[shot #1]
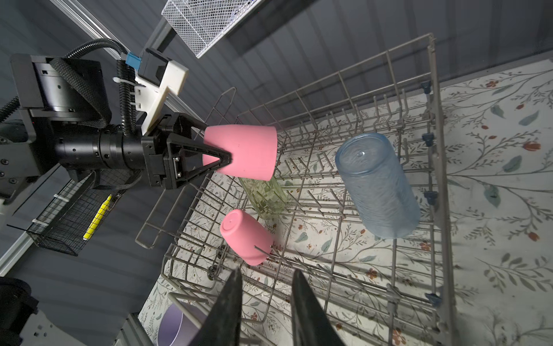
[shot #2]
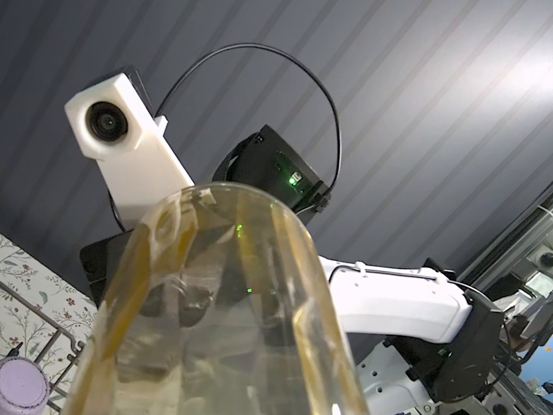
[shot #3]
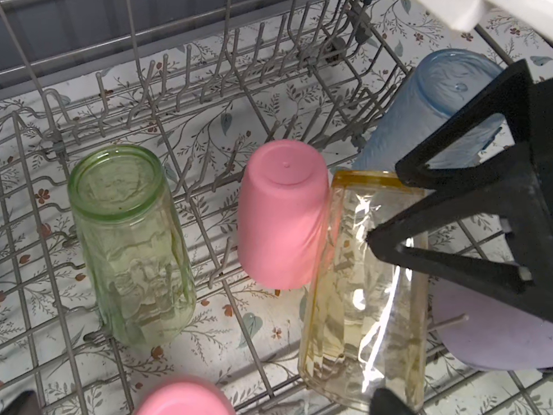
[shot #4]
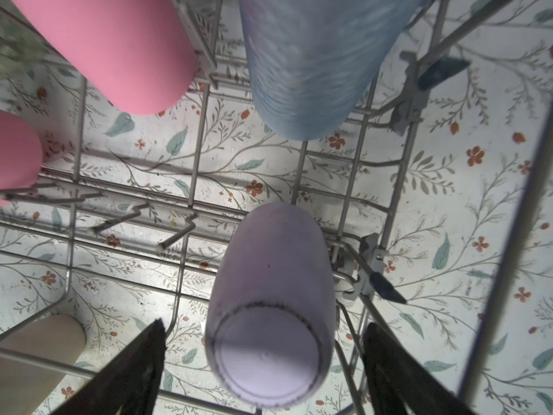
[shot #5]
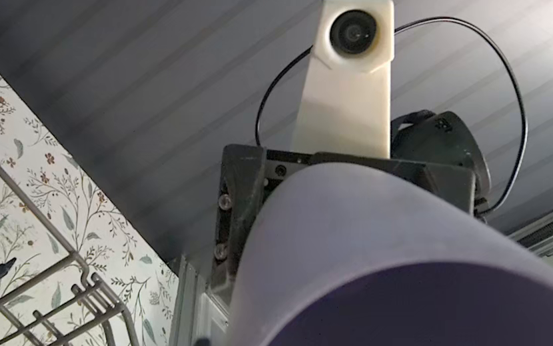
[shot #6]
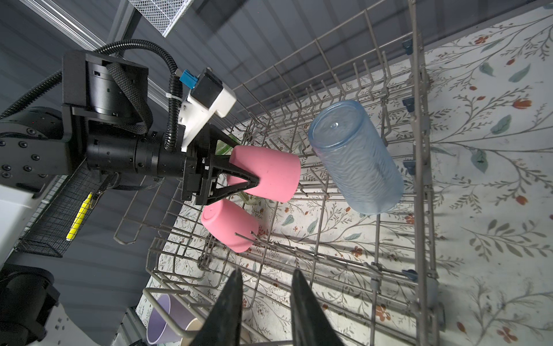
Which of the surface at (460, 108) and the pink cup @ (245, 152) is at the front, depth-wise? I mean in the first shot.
the pink cup @ (245, 152)

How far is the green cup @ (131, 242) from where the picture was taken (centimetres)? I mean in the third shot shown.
21.3 cm

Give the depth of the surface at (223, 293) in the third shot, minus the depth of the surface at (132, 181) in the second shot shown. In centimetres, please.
16.9 cm

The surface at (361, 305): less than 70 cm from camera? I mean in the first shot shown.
yes

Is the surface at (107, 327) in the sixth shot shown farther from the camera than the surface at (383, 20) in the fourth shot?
yes

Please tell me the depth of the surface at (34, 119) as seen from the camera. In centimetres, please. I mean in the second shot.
63.5 cm

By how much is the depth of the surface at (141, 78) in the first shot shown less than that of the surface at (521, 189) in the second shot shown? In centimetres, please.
56.0 cm

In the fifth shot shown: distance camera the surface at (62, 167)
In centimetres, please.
59.0 cm

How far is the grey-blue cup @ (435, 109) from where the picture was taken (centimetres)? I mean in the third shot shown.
28.3 cm

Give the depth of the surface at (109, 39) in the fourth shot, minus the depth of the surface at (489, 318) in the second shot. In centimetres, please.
-29.6 cm

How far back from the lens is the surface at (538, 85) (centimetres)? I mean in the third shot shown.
18.4 cm

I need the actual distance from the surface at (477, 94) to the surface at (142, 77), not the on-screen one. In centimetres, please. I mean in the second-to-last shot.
48.4 cm

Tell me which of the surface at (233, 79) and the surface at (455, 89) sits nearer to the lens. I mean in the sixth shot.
the surface at (455, 89)

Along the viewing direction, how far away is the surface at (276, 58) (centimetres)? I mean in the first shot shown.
55.1 cm

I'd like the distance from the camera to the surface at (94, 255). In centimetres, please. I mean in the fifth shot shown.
57.5 cm

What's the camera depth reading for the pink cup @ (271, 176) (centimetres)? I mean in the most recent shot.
29.2 cm

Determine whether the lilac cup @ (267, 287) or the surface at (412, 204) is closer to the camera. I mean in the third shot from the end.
the lilac cup @ (267, 287)

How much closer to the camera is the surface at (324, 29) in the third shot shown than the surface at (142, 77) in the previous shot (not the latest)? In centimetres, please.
8.9 cm

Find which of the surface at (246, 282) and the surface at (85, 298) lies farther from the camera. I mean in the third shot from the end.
the surface at (85, 298)

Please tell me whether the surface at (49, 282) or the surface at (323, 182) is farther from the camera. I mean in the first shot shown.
the surface at (49, 282)

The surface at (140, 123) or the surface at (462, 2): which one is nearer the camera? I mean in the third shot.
the surface at (462, 2)

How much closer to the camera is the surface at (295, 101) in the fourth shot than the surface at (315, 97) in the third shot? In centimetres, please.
38.4 cm

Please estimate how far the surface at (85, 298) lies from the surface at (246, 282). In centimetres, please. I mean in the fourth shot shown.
26.2 cm

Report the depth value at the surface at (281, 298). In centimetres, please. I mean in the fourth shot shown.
9.1 cm

